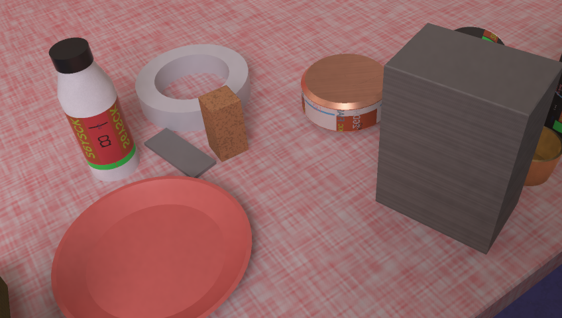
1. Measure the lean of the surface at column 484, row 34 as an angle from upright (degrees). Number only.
76
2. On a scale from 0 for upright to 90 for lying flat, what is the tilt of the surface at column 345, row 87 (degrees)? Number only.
90
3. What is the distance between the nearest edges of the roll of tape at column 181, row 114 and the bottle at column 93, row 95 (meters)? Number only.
0.036
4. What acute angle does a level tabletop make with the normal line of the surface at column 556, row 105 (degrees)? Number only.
0
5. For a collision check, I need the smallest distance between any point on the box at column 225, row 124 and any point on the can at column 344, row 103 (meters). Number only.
0.066
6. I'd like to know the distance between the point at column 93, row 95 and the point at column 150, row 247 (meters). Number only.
0.127
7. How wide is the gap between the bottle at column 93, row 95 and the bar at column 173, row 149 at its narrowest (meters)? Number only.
0.010
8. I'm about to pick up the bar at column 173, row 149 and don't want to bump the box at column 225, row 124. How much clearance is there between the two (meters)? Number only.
0.004
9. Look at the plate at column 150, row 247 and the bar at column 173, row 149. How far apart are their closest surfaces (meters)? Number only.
0.015
